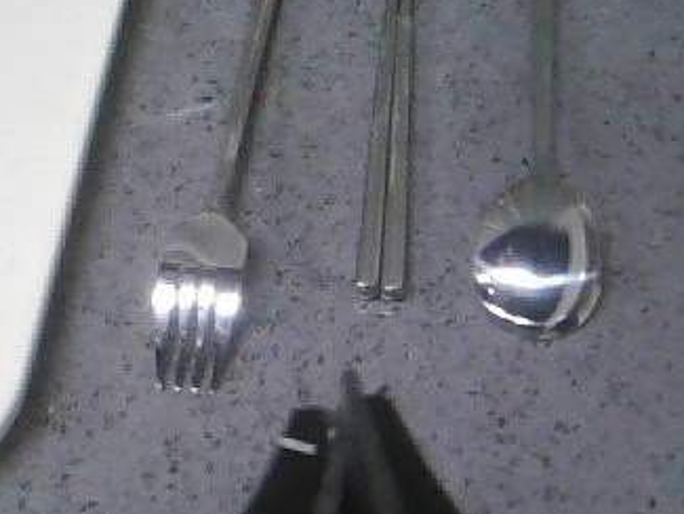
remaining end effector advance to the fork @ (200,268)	17 cm
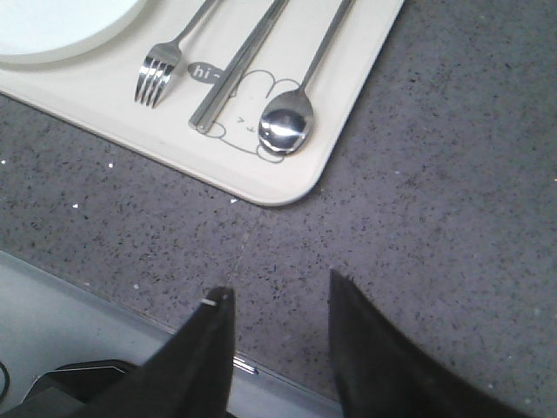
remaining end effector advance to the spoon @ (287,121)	20 cm
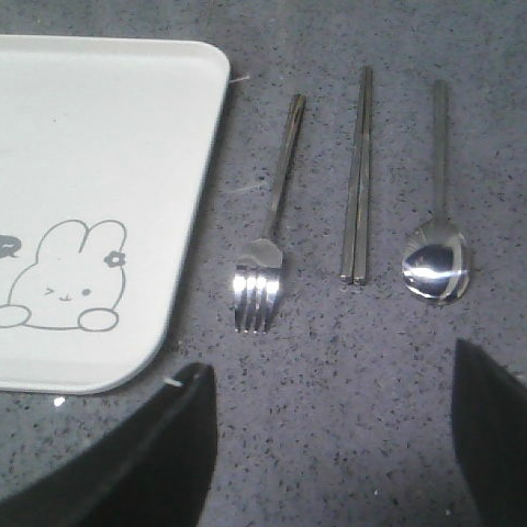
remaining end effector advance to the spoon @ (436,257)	18 cm
